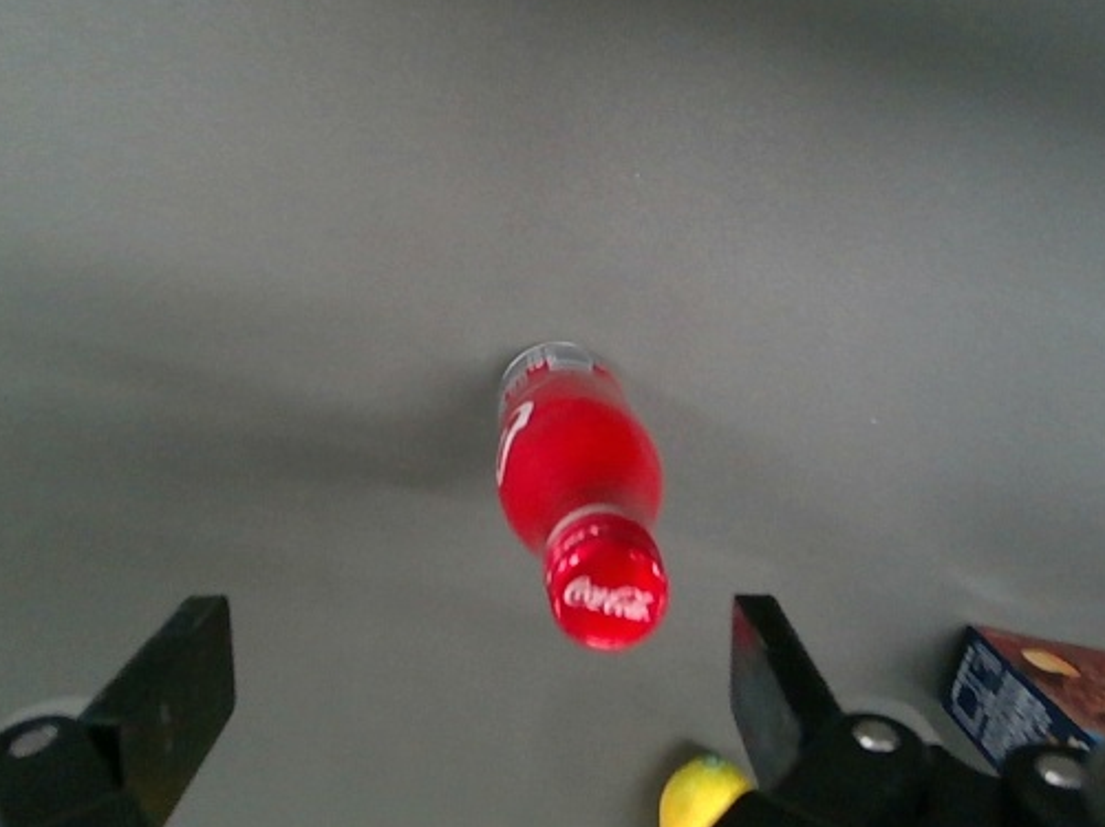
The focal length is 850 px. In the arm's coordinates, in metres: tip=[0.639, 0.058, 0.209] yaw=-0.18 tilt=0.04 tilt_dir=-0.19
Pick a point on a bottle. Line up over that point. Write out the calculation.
Bottle: at (585, 490)
Going straight down, the gripper lands at: (484, 386)
Error right in the picture ≈ 0.027 m
Error up in the picture ≈ 0.000 m
Picture right, in the arm's axes = (cos(yaw), sin(yaw)) = (cos(-0.18), sin(-0.18)) = (0.984, -0.179)
Picture up, in the arm's axes = (-sin(yaw), cos(yaw)) = (0.179, 0.984)
Move = error right * picture right + error up * picture up = 0.027 * (0.984, -0.179) + 0.000 * (0.179, 0.984) = (0.027, -0.005) m
New position = tip + move = (0.639, 0.058) + (0.027, -0.005) = (0.666, 0.053) m
Length of the move = sqrt(0.027^2 + (-0.005)^2) = 0.027 m
Lined up before the move (within 0.02 m)? 0.027 >= 0.02, so no
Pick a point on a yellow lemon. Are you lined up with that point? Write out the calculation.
Yellow lemon: at (702, 797)
Going straight down, the gripper lands at: (484, 386)
Error right in the picture ≈ 0.090 m
Error up in the picture ≈ -0.181 m
Picture right, in the arm's axes = (cos(yaw), sin(yaw)) = (cos(-0.18), sin(-0.18)) = (0.984, -0.179)
Picture up, in the arm's axes = (-sin(yaw), cos(yaw)) = (0.179, 0.984)
Move = error right * picture right + error up * picture up = 0.090 * (0.984, -0.179) + (-0.181) * (0.179, 0.984) = (0.056, -0.194) m
New position = tip + move = (0.639, 0.058) + (0.056, -0.194) = (0.695, -0.136) m
Length of the move = sqrt(0.056^2 + (-0.194)^2) = 0.202 m
Lined up (within 0.02 m)? 0.202 >= 0.02, so no
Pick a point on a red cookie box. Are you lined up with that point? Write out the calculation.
Red cookie box: at (1081, 697)
Going straight down, the gripper lands at: (484, 386)
Error right in the picture ≈ 0.240 m
Error up in the picture ≈ -0.129 m
Picture right, in the arm's axes = (cos(yaw), sin(yaw)) = (cos(-0.18), sin(-0.18)) = (0.984, -0.179)
Picture up, in the arm's axes = (-sin(yaw), cos(yaw)) = (0.179, 0.984)
Move = error right * picture right + error up * picture up = 0.240 * (0.984, -0.179) + (-0.129) * (0.179, 0.984) = (0.213, -0.170) m
New position = tip + move = (0.639, 0.058) + (0.213, -0.170) = (0.852, -0.112) m
Length of the move = sqrt(0.213^2 + (-0.170)^2) = 0.273 m
Lined up (within 0.02 m)? 0.273 >= 0.02, so no
